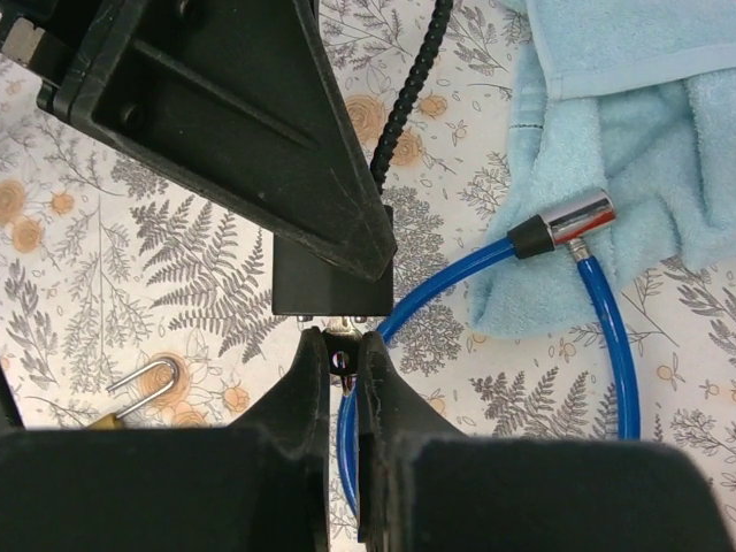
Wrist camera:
The spot at pixel (606, 392) sits 12 inches from the camera.
The spot at pixel (664, 140) has a depth from the camera of 12 inches.
The image puts the spot at pixel (124, 384) at a depth of 14 inches.
